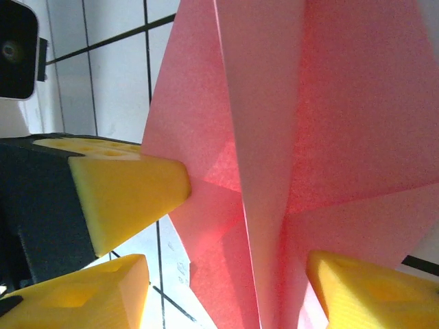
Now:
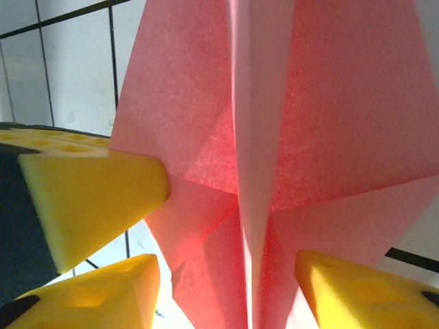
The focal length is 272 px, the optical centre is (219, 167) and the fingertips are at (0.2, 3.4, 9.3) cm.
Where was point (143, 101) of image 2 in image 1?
[169, 112]
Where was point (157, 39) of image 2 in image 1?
[181, 59]
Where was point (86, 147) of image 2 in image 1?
[121, 152]
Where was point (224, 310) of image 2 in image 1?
[241, 303]
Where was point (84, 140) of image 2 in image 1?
[120, 146]
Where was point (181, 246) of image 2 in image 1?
[200, 241]
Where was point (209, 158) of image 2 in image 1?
[227, 162]
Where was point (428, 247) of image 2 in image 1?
out of view
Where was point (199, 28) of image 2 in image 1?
[217, 48]
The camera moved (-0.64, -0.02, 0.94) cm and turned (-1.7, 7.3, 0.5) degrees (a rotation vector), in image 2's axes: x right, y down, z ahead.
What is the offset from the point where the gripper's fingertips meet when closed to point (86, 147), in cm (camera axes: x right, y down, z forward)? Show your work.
Same point in image 1: (121, 152)
Lens distortion: small
With the camera's turn undone = (121, 152) rotated by (1.7, -7.3, -0.5) degrees = (79, 144)
Shift in x = 79 − 86 = -7 px, too small to triangulate
Depth by eye ≈ 9.0 cm
Right of the camera = (x − centre x) × depth / focal length = (86 − 219) × 9.0 / 272 = -4.4 cm
Down from the camera = (y − centre y) × depth / focal length = (147 − 167) × 9.0 / 272 = -0.7 cm
Offset = (right, down, depth) − fingertips = (-4.4, -0.7, 9.0) − (0.2, 3.4, 9.3) = (-4.6, -4.1, -0.3) cm
Between the fingers? no
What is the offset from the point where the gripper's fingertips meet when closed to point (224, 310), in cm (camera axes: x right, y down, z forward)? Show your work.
Same point in image 1: (241, 303)
Lens distortion: small
With the camera's turn undone = (241, 303) rotated by (1.7, -7.3, -0.5) degrees = (207, 293)
Shift in x = 207 − 224 = -17 px
Pixels from centre = 207 − 219 = -12 px
Depth = (focal length × move right − pixels from centre × move ahead) / shift = (272 × (-0.64) − (-12) × 0.94) / (-17) = (-174.08 − (-11.28)) / (-17) = -162.8 / (-17) = 9.6 cm
Right of the camera = (x − centre x) × depth / focal length = (224 − 219) × 9.6 / 272 = 0.2 cm
Down from the camera = (y − centre y) × depth / focal length = (310 − 167) × 9.6 / 272 = 5.0 cm
Offset = (right, down, depth) − fingertips = (0.2, 5.0, 9.6) − (0.2, 3.4, 9.3) = (0.0, 1.6, 0.3) cm
Between the fingers? maybe
